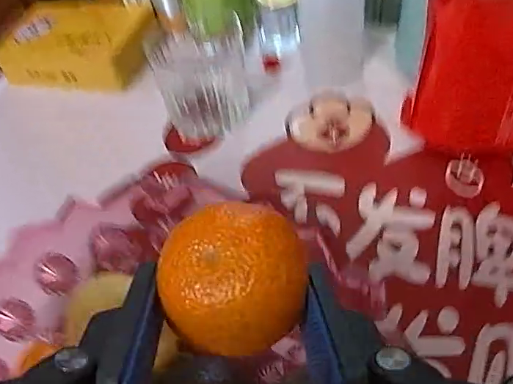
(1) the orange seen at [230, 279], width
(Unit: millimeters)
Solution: 37
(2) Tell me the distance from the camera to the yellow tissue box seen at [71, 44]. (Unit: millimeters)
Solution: 450
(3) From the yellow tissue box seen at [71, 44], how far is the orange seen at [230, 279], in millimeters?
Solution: 416
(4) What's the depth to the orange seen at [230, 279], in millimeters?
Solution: 100
